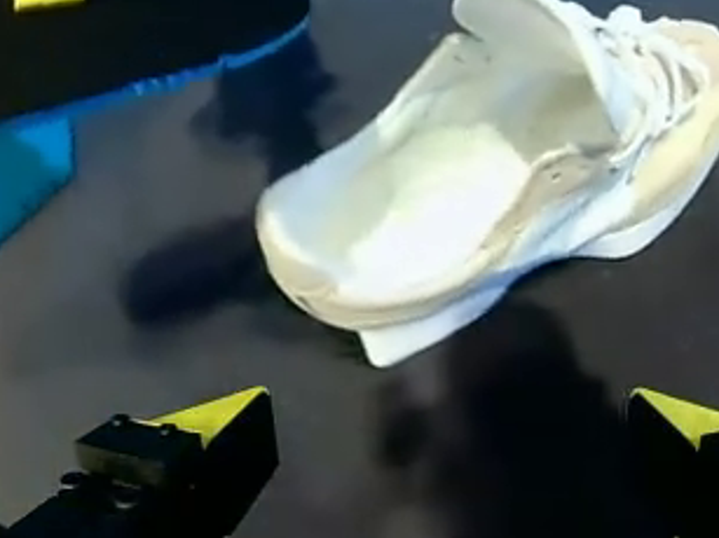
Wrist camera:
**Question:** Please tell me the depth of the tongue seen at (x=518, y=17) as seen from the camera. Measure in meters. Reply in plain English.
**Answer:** The tongue seen at (x=518, y=17) appears at a camera distance of 0.162m.

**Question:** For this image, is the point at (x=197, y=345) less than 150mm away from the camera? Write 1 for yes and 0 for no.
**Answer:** 0

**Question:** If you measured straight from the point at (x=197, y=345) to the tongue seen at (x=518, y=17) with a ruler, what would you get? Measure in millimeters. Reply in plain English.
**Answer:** Going straight from the point at (x=197, y=345) to the tongue seen at (x=518, y=17) covers 275mm.

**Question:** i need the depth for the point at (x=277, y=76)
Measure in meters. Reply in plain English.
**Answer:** The range from the camera to the point at (x=277, y=76) is 0.367m.

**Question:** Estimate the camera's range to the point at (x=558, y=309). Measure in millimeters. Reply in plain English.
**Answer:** In this image, the depth of the point at (x=558, y=309) is roughly 257mm.

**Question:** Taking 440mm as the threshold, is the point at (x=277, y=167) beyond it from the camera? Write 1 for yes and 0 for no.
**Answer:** 0

